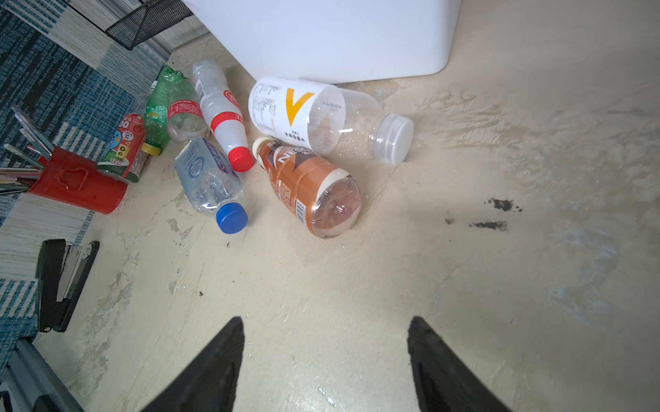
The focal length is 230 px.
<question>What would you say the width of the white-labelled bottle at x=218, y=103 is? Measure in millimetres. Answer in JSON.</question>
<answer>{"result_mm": 51}</answer>
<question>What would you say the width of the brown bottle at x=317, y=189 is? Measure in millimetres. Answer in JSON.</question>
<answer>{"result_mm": 54}</answer>
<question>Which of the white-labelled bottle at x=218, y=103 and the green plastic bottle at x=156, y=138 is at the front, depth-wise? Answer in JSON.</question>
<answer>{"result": "white-labelled bottle"}</answer>
